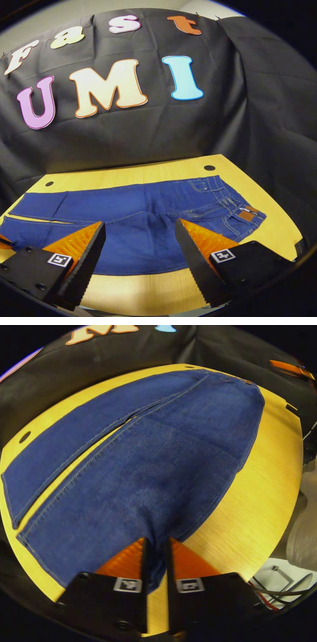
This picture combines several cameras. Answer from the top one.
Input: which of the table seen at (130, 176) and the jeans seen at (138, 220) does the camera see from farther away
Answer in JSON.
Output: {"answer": "table"}
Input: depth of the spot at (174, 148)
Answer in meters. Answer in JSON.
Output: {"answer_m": 0.737}
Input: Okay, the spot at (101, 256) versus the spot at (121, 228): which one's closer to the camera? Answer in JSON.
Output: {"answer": "spot at (101, 256)"}
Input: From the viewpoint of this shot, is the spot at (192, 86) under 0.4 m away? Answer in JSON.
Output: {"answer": false}
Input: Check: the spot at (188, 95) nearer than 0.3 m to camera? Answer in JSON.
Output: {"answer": false}
